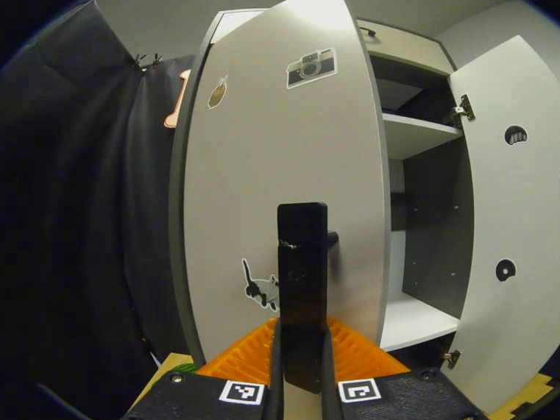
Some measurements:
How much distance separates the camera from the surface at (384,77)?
39.8 centimetres.

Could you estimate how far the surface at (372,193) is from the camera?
12.6 centimetres.

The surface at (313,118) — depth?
15.3 centimetres.

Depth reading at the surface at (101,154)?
57.8 centimetres.

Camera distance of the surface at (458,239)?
36.9 centimetres.

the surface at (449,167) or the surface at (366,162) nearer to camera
The surface at (366,162).

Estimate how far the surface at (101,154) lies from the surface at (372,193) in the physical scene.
79.8 centimetres.

